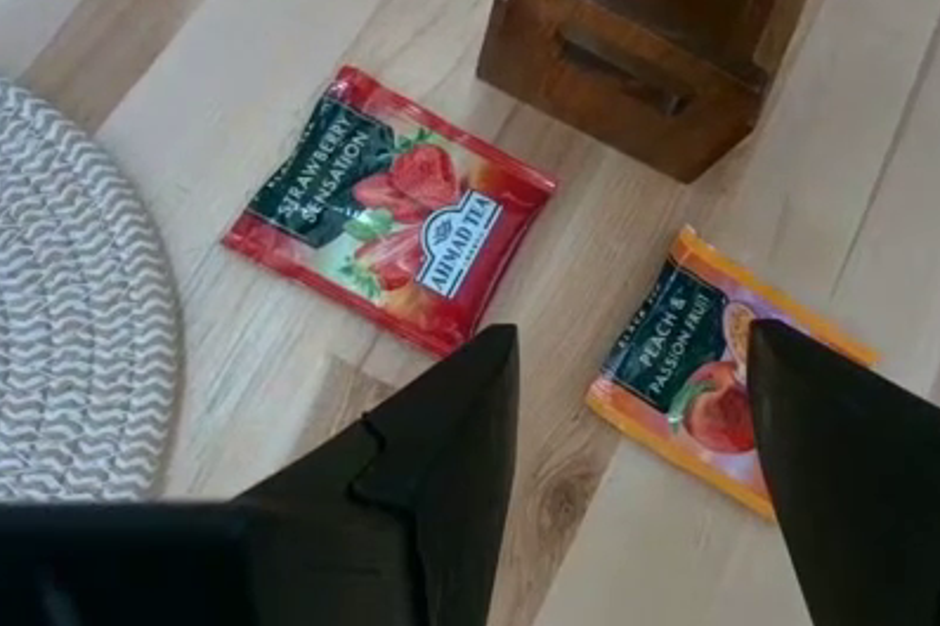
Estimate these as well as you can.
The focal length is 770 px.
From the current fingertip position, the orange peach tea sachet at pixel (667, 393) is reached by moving 1.9 centimetres right, 6.9 centimetres down and 10.1 centimetres forward.
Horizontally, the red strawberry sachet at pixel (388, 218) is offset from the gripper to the left.
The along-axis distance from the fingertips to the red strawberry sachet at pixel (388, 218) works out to 11.4 centimetres.
